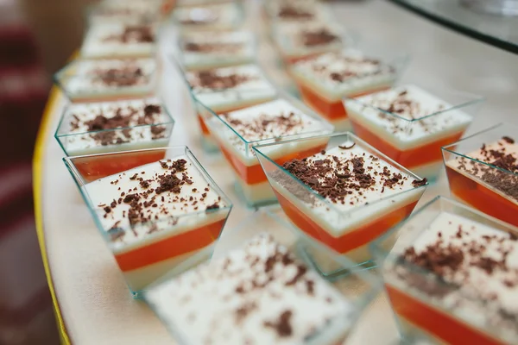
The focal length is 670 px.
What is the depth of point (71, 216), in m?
0.337
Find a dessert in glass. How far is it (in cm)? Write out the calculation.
Location: (341, 193)
Endpoints: (256, 155), (407, 216)
Apparent size = sqrt((407 - 256)^2 + (216 - 155)^2) = 163 px
Actual size: about 7.1 cm
Distance = focal length * actual size / apparent size = 670 * 7.1 / 163 = 29.2 cm
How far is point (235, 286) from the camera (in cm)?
25.4
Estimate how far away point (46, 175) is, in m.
0.368
